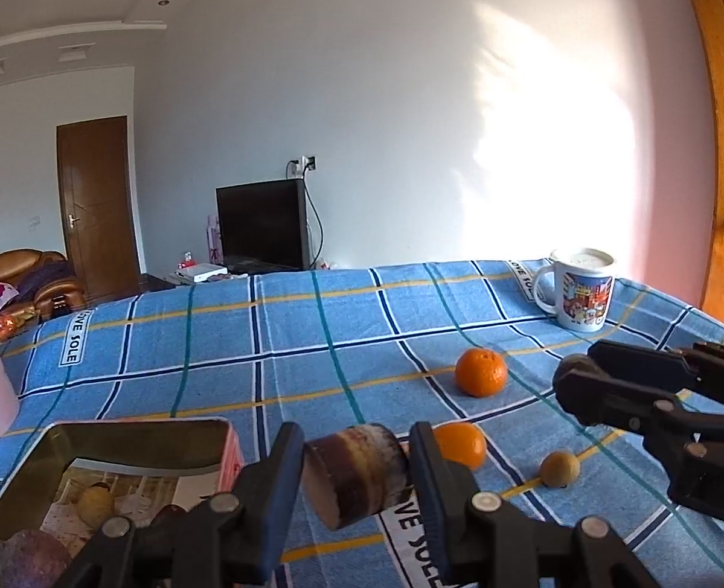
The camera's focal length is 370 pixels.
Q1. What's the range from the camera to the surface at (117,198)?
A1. Roughly 350.1 cm.

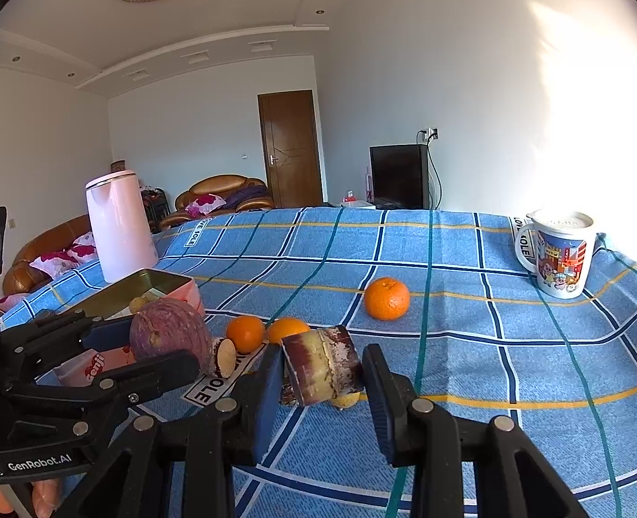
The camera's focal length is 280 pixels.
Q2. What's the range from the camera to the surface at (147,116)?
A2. Roughly 345.7 cm.

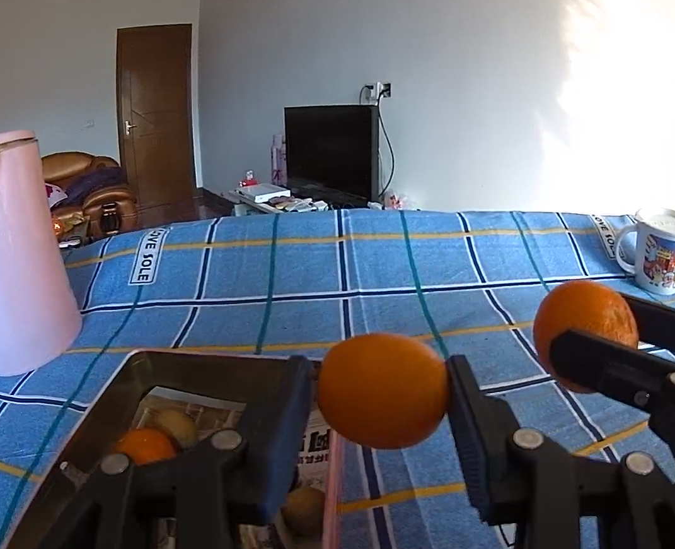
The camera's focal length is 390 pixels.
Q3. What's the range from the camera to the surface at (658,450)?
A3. Roughly 17.4 cm.

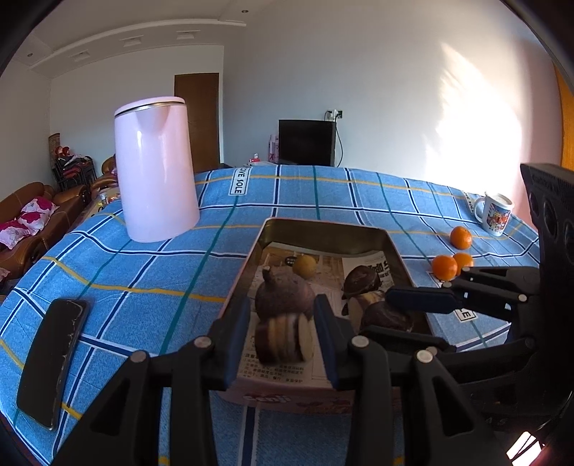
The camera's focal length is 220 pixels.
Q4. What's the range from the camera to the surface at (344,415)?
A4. Roughly 11.0 cm.

